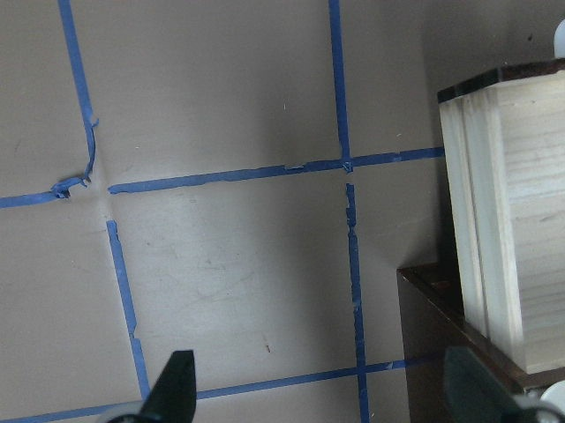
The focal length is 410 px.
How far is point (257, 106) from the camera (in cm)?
39.5
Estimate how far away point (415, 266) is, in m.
0.45
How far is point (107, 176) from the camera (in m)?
0.40
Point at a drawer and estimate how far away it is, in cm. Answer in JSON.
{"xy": [503, 220], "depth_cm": 26.9}
